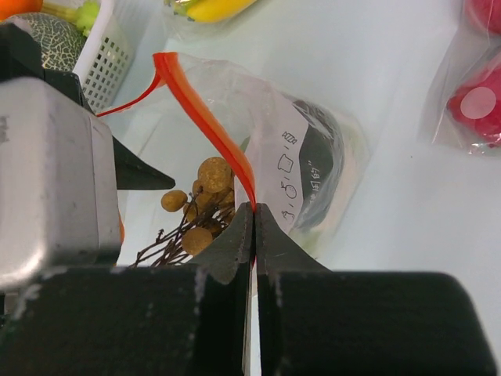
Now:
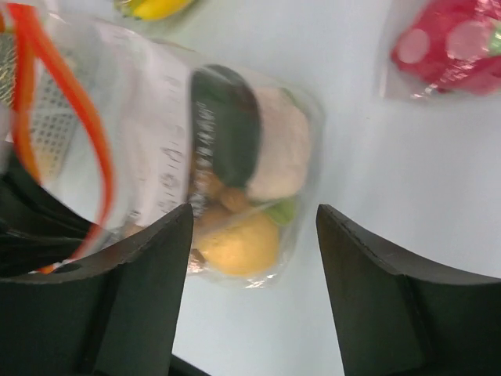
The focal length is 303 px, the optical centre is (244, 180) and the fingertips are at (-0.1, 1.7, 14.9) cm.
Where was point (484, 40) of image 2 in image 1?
out of view
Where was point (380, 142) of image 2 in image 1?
[424, 184]
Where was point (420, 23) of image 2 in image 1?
[487, 82]
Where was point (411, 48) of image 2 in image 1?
[474, 104]
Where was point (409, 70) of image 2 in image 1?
[468, 123]
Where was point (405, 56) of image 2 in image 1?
[467, 110]
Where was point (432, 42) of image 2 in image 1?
[497, 103]
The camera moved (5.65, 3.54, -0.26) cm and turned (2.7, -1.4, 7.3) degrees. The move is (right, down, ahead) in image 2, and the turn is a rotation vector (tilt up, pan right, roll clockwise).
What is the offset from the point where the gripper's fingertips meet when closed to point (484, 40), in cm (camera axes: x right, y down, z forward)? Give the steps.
In image 1: out of view, so can't triangulate
Estimated depth: about 23.5 cm
Right of the camera: about 19.4 cm
Down from the camera: about -11.1 cm
From the fingertips = (right, down, depth) - fingertips = (19.4, -11.1, 23.5) - (-0.1, 1.7, 14.9) = (19.5, -12.8, 8.6) cm
Between the fingers? no
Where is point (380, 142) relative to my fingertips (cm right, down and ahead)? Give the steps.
In image 1: (424, 184)
Lens distortion: small
Without the rotation = (424, 184) rotated by (-2.7, 1.4, -7.3) degrees = (434, 175)
Parallax in x = 434 - 380 = 54 px
Pixels from centre = 434 - 244 = 190 px
Depth = (focal length * move right - pixels from centre * move ahead) / parallax = (303 * 5.65 - 190 * (-0.26)) / 54 = (1711.95 - (-49.4)) / 54 = 1761.35 / 54 = 32.6 cm
Right of the camera: about 15.0 cm
Down from the camera: about -4.1 cm
From the fingertips = (right, down, depth) - fingertips = (15.0, -4.1, 32.6) - (-0.1, 1.7, 14.9) = (15.1, -5.8, 17.7) cm
Between the fingers? no
